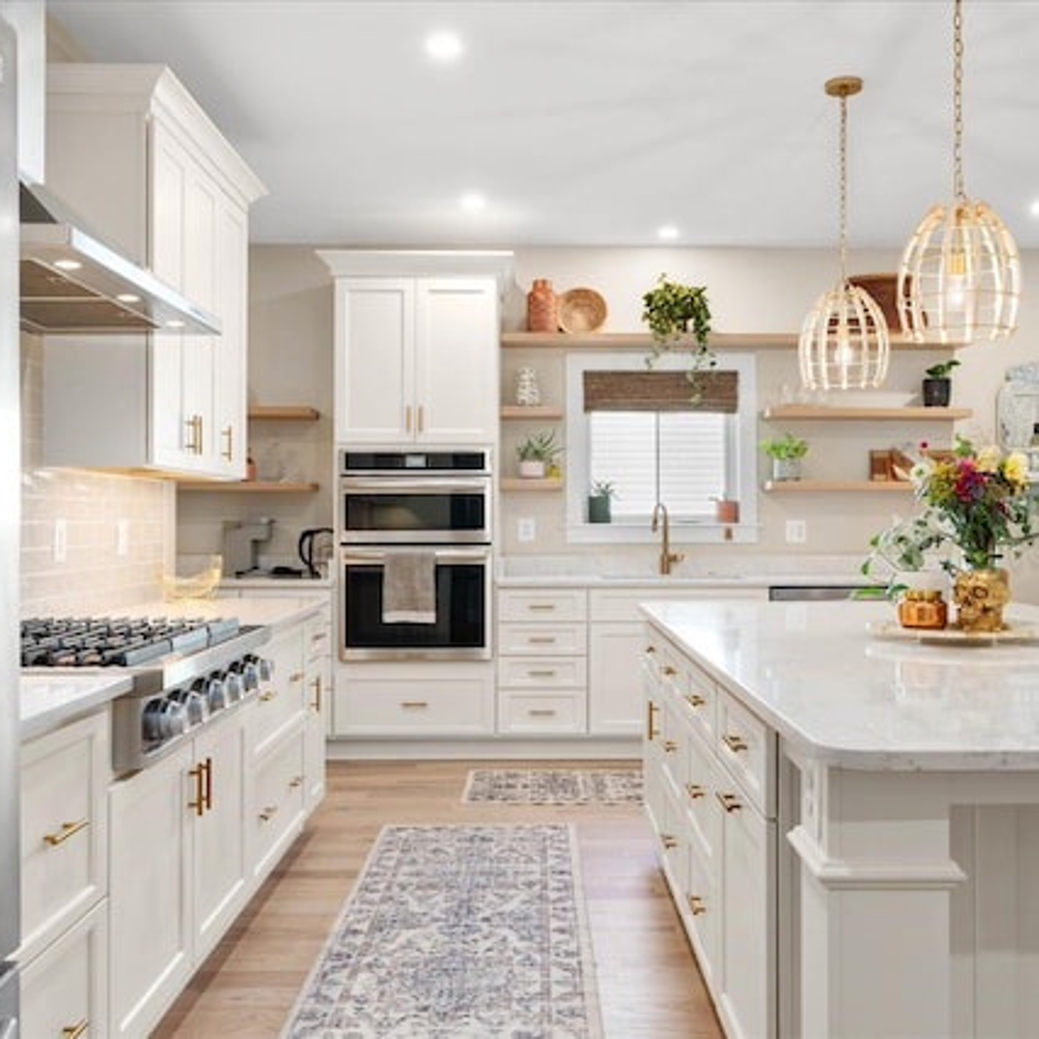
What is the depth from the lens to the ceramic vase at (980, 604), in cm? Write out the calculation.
Edges: (980, 568), (980, 632)
True size parallel to the image plane ≈ 15.7 cm
Apparent size = 632 − 568 = 64 px
Focal length ≈ 980 px
Depth = focal length × true size / apparent size = 980 × 15.7 / 64 = 240.4 cm
